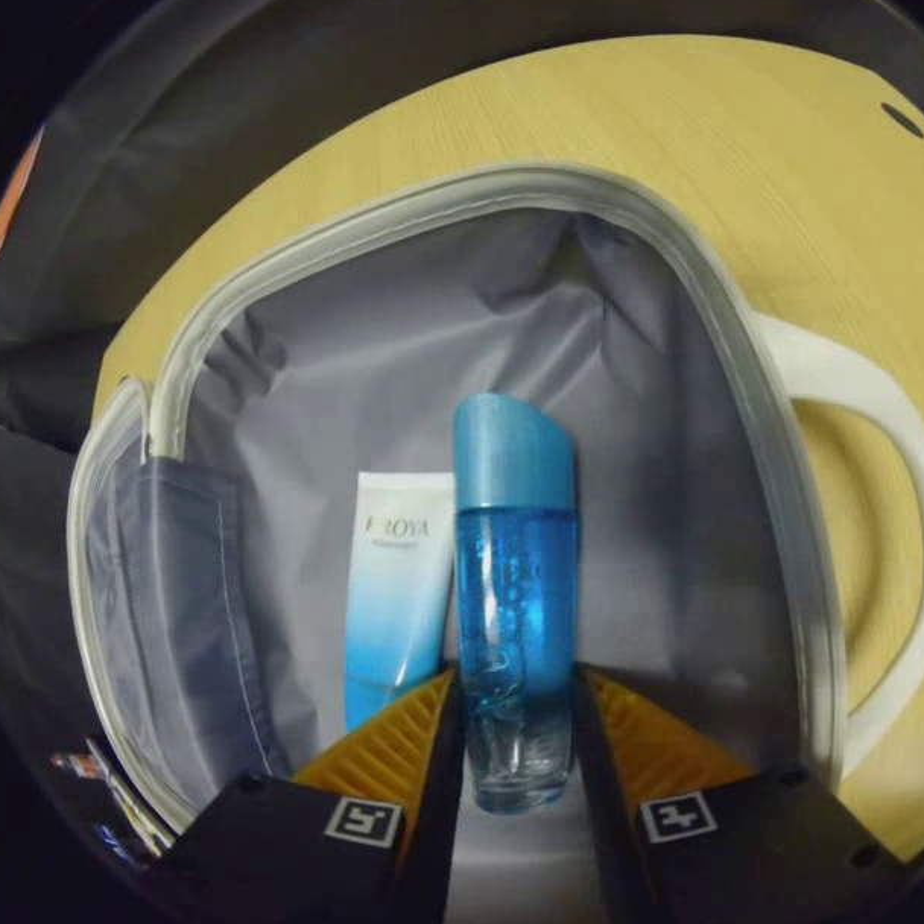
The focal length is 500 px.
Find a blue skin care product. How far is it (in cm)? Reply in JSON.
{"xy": [512, 444], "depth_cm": 16.6}
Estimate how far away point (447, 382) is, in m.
0.21
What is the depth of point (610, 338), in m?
0.18
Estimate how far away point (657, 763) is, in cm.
9.5
